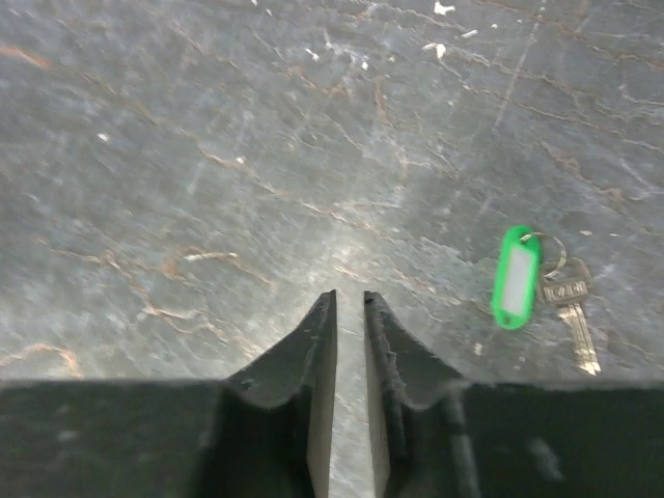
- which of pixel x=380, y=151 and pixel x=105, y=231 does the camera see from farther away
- pixel x=105, y=231
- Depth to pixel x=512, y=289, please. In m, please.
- 0.209 m
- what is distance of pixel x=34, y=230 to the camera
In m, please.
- 0.308 m
